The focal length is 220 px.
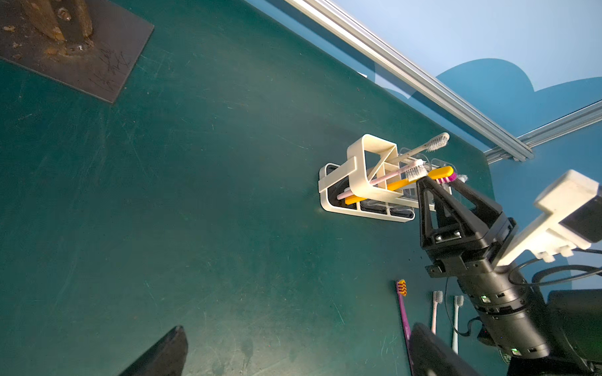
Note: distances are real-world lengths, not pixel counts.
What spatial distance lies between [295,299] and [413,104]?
57.3 cm

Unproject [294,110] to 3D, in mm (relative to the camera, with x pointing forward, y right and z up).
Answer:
(420, -12, 131)

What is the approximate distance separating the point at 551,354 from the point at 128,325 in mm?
428

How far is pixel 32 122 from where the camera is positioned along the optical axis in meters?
0.241

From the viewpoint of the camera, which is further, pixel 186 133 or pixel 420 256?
pixel 420 256

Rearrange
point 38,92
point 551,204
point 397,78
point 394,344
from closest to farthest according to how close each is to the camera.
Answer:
point 551,204, point 38,92, point 394,344, point 397,78

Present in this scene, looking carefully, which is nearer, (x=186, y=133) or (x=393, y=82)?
(x=186, y=133)

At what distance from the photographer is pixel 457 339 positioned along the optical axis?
44.8cm

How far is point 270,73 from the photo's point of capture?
0.419 m

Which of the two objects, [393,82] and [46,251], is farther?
[393,82]

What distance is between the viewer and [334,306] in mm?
342

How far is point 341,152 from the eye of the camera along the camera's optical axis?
17.55 inches

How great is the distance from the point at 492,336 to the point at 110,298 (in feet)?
1.340

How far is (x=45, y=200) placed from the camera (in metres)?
0.226

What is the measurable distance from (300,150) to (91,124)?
0.280m

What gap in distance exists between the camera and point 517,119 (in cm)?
67.3

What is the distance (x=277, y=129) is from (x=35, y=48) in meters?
0.297

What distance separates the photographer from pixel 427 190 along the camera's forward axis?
26.2 centimetres

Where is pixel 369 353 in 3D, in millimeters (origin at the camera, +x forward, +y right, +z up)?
(345, 110, -249)

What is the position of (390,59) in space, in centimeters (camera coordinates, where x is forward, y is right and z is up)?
(50.2, 19.3, 25.7)

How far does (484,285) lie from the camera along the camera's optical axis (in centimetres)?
22.3

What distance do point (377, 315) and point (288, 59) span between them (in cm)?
47.1

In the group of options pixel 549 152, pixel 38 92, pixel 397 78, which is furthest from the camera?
pixel 549 152
